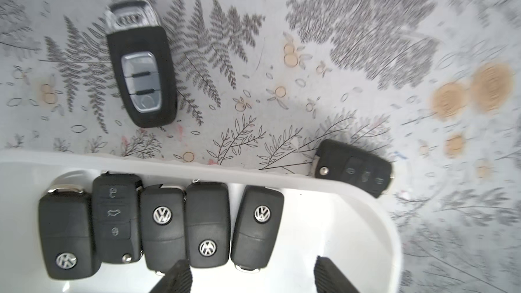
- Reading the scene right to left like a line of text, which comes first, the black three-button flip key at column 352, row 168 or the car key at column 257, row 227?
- the black three-button flip key
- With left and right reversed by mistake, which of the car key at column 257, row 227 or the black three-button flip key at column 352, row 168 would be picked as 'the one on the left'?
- the black three-button flip key
